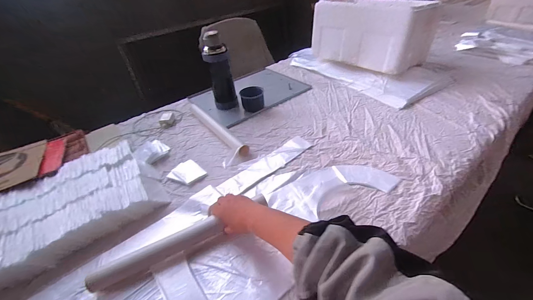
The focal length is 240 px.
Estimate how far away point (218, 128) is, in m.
0.812
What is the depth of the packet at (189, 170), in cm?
67.8
